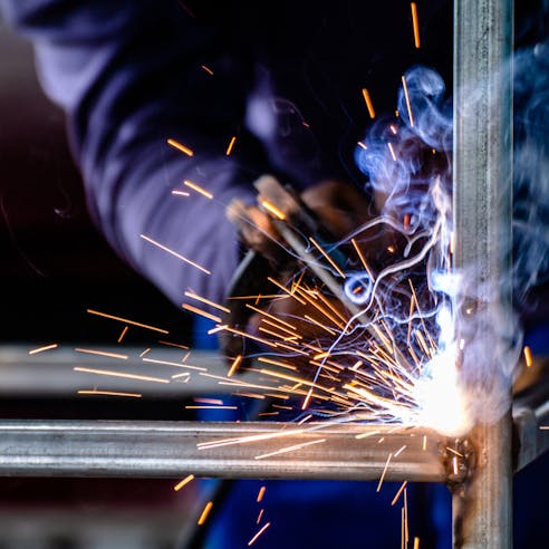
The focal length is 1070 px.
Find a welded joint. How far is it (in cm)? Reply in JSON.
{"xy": [458, 462], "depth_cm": 73.3}
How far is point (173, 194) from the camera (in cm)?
96.0
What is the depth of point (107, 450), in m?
0.74
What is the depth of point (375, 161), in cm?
95.8
